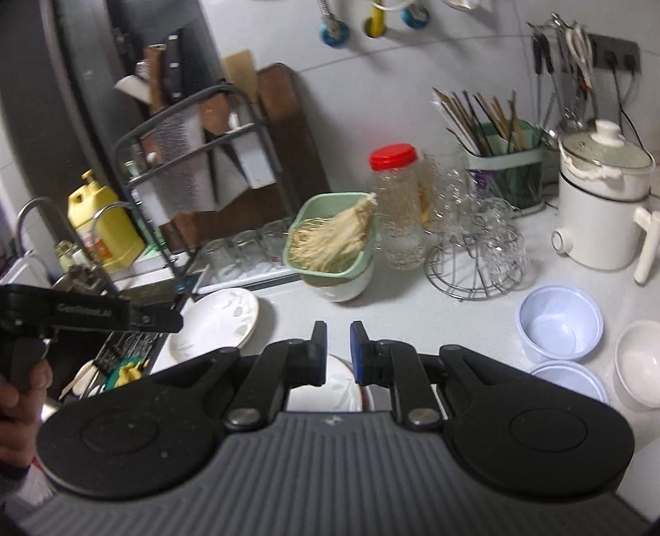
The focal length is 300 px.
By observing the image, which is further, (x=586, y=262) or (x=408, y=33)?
(x=408, y=33)

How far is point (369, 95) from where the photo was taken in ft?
1.721

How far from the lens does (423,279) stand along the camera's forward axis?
474 millimetres

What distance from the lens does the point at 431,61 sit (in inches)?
18.75

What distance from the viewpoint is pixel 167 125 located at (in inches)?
16.21

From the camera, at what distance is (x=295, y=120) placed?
0.516 meters

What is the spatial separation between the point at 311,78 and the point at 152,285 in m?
0.675

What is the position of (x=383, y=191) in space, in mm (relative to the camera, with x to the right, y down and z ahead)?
(71, -89, 436)

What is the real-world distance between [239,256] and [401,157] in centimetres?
38.3

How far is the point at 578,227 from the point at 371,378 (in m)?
0.448

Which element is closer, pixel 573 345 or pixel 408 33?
pixel 573 345

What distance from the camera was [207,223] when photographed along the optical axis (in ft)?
2.012

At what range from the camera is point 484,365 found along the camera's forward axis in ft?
0.244

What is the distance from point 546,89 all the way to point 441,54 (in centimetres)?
23.6

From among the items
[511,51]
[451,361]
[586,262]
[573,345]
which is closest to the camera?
[451,361]

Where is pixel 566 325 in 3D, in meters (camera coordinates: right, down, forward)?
(0.308, 0.096, 0.309)

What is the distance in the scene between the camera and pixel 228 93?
0.431 meters

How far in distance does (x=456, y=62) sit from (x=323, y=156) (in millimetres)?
333

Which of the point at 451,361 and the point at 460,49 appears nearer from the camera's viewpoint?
the point at 451,361

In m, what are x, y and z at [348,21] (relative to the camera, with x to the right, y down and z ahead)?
(0.026, -0.427, 0.445)

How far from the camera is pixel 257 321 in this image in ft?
1.509

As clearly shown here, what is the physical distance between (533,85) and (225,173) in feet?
2.096

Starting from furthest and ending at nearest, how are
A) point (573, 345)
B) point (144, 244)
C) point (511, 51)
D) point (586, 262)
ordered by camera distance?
1. point (144, 244)
2. point (511, 51)
3. point (586, 262)
4. point (573, 345)
